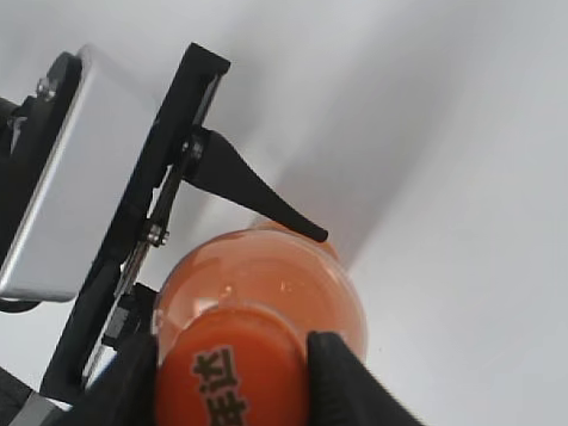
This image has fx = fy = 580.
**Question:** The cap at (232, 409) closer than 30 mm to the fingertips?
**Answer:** yes

